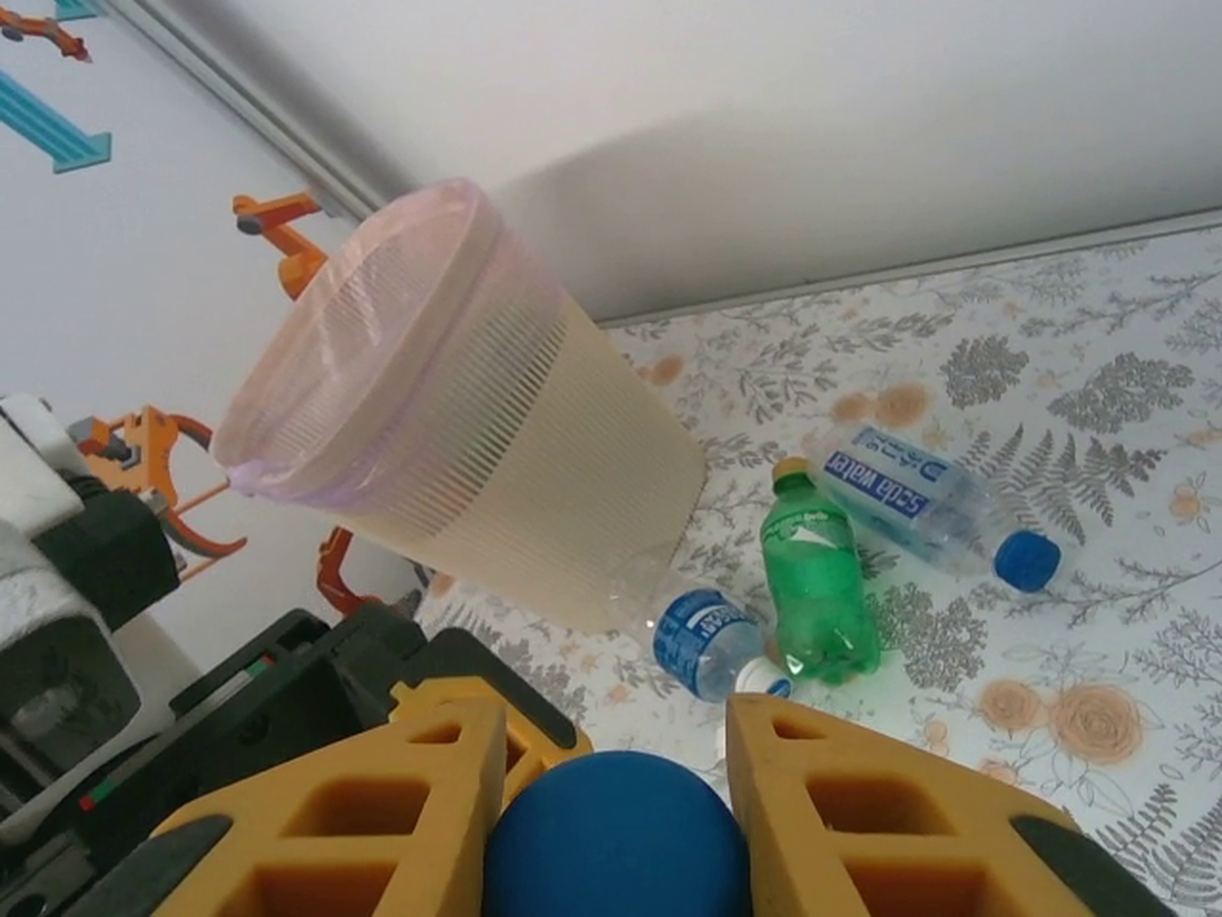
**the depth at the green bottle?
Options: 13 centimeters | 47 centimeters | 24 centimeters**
47 centimeters

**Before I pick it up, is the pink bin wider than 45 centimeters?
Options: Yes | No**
No

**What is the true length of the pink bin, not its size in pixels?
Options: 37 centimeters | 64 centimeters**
37 centimeters

